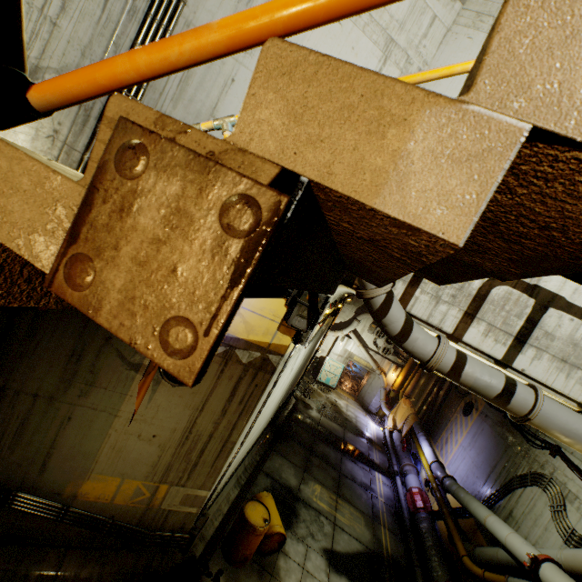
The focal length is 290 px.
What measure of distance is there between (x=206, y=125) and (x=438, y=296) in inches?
176

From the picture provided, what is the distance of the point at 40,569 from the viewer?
5.21 metres

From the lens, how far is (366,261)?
1.30 meters

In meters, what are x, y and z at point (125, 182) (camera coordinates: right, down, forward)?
(-0.37, -0.24, 0.65)

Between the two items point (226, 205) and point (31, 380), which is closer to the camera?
point (226, 205)

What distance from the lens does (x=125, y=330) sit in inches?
25.1

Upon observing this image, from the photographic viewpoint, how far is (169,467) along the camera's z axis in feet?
18.6

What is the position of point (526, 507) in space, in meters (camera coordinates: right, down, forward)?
(7.19, 6.64, 8.91)

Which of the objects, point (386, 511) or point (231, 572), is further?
point (386, 511)

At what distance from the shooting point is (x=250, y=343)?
5.52 meters

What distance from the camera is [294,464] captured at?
1172 cm

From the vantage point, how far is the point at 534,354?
4762mm

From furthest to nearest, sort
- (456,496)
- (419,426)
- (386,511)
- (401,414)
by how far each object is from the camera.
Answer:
(401,414)
(419,426)
(386,511)
(456,496)

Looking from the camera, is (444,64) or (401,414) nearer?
(444,64)

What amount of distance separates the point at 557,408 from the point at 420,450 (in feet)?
41.5

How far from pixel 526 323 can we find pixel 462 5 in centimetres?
565

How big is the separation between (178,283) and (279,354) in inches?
209

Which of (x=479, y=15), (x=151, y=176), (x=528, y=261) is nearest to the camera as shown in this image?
(x=151, y=176)

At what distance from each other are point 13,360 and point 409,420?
18.8 metres

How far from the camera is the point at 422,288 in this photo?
204 inches

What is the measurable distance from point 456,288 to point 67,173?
549 cm

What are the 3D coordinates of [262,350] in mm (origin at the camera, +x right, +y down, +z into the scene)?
(-555, 1154, 5637)

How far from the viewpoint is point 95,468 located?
205 inches
